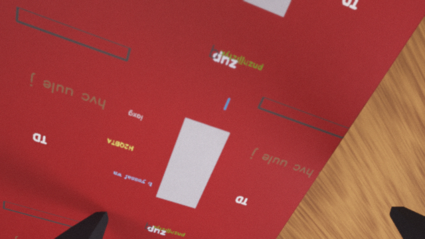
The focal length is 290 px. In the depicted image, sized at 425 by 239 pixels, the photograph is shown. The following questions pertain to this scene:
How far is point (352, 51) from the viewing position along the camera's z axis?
0.261 ft

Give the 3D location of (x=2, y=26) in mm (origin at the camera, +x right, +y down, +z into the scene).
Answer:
(-57, -25, 78)

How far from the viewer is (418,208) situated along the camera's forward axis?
0.132 meters

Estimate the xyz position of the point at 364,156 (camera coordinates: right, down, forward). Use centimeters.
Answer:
(6.3, 1.5, 12.1)

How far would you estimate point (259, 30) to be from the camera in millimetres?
78

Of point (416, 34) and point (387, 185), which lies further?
point (387, 185)

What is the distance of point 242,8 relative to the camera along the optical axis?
0.246 feet

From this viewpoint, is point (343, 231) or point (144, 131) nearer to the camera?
point (144, 131)

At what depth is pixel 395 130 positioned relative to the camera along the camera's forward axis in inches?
4.53

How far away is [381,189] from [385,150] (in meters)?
0.021

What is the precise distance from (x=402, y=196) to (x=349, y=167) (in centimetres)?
3.1

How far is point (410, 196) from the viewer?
0.425 feet

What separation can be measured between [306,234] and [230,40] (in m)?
0.107

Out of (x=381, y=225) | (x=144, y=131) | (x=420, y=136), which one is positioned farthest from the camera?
(x=381, y=225)

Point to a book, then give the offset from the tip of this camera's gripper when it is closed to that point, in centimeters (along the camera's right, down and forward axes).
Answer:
(181,109), offset (-2.3, -3.7, -1.8)

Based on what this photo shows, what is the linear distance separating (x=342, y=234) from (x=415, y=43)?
92mm

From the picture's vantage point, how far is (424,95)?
10.8cm

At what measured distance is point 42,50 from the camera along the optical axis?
8.1 cm
